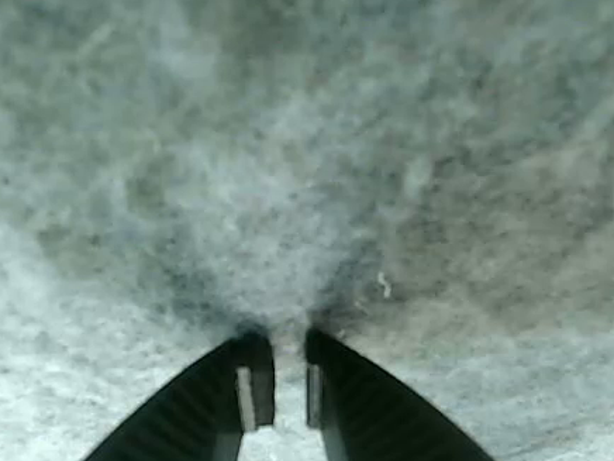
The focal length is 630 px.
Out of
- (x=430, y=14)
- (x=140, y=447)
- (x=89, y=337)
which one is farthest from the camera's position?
(x=89, y=337)

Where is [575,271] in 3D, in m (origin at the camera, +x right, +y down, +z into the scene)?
(0.056, 0.008, 0.130)

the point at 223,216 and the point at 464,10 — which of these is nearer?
the point at 464,10

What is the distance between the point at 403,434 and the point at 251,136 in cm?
5.2

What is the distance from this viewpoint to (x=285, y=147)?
0.302 feet

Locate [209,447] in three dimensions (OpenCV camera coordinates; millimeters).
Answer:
(-16, 35, 101)

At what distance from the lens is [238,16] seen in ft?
0.245

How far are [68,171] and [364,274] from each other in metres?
0.057

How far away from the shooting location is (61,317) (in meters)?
0.122

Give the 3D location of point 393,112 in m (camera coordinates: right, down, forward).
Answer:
(0.012, -0.017, 0.089)

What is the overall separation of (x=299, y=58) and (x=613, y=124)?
0.165 feet

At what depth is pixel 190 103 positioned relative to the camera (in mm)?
84

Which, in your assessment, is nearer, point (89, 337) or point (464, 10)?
point (464, 10)

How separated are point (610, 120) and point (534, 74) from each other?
0.018 m

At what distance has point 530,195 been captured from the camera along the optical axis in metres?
0.107

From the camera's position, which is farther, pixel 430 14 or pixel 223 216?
pixel 223 216

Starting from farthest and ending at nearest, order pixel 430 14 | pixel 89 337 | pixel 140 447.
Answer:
pixel 89 337 > pixel 140 447 > pixel 430 14

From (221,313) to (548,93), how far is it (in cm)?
7.3

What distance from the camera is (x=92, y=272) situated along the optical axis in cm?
11.1

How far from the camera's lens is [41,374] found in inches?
5.51

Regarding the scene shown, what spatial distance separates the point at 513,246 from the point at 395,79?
0.165 feet

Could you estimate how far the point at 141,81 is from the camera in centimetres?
8.0

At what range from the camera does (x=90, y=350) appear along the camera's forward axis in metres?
0.134
